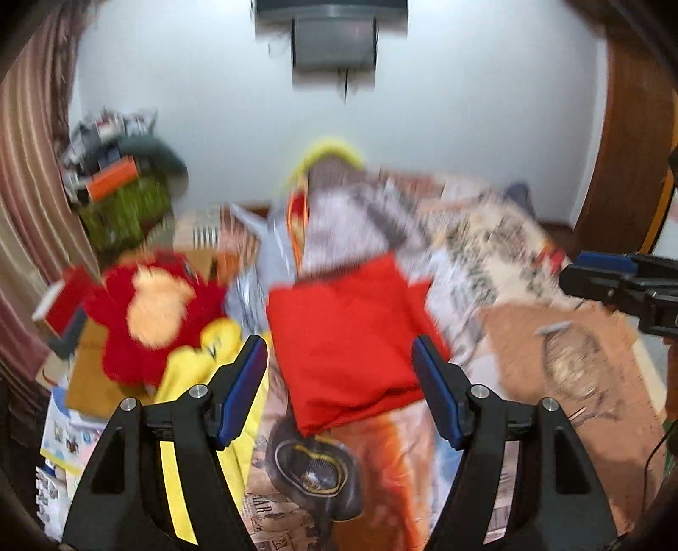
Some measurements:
- Of the surface at (193, 318) and the surface at (516, 137), which sits deeper in the scene? Reply in plain English.
- The surface at (516, 137).
- I'm trying to tell which is farther from the camera, the surface at (240, 327) or the surface at (148, 128). Reply in plain English.
- The surface at (148, 128) is farther.
- How far away from the viewer does the surface at (426, 193) sit? Reply in plain English.
- Close to 66 centimeters.
